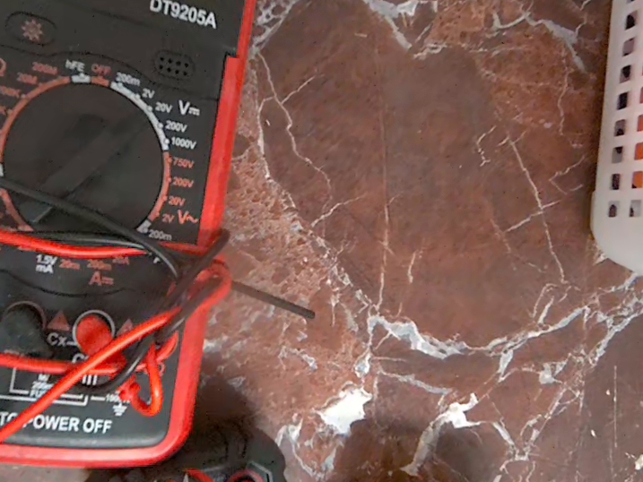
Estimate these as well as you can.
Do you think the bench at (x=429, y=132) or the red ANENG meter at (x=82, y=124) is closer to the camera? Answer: red ANENG meter
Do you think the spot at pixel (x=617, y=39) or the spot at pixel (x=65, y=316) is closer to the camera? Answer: spot at pixel (x=65, y=316)
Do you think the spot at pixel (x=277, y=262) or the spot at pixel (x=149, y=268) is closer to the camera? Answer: spot at pixel (x=149, y=268)
